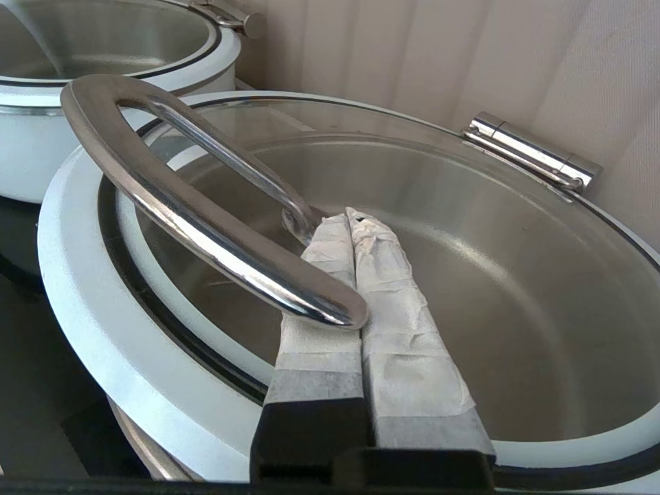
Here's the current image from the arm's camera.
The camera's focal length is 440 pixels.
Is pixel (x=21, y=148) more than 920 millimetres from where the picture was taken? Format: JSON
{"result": false}
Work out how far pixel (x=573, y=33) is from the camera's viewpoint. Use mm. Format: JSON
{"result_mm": 344}
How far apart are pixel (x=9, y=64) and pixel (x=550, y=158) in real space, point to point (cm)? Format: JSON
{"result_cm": 58.0}
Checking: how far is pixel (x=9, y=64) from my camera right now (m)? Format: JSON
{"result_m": 0.494}
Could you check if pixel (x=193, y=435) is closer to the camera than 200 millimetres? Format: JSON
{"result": true}
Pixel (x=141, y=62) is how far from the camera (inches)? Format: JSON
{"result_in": 22.2}
